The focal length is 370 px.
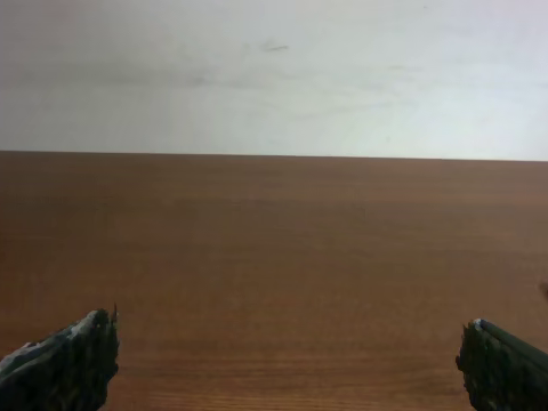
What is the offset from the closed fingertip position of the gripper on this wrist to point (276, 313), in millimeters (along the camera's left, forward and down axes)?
(2, 233, 61)

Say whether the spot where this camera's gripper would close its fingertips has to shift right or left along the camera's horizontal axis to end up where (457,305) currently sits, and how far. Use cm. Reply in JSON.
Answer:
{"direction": "right", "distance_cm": 16.2}

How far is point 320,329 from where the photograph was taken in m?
0.311

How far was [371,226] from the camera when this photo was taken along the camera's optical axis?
0.441 meters

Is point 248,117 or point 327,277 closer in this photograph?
point 327,277

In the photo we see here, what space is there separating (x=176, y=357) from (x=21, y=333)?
13.6 centimetres

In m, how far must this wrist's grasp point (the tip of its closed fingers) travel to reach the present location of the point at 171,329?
0.248

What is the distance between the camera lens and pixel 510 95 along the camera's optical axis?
546 mm

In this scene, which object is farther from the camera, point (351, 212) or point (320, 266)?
point (351, 212)

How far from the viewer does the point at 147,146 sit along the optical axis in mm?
637

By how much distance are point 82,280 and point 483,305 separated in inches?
14.98

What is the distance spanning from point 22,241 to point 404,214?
0.453 m

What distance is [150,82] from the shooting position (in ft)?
1.915

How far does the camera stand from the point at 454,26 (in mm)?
508

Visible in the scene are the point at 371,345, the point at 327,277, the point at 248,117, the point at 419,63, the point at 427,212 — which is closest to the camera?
the point at 371,345

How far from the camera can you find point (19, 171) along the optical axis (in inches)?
23.34

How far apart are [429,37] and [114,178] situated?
50.4cm

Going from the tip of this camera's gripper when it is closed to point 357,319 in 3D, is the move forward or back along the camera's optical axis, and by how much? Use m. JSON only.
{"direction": "forward", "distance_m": 0.223}

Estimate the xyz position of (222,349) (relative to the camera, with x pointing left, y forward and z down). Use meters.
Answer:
(0.041, 0.296, 0.115)

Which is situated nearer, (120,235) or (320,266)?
(320,266)

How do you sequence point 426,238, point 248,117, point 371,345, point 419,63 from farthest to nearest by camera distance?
point 248,117, point 419,63, point 426,238, point 371,345

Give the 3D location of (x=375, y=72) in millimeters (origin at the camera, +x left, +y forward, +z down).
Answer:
(-152, 548, -200)

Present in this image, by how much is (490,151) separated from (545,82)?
12.4cm

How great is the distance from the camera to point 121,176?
22.47 inches

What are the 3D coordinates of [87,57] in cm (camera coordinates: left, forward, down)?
(28.0, 57.2, -22.3)

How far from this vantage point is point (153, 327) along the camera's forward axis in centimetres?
31.8

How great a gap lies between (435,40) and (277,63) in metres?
0.230
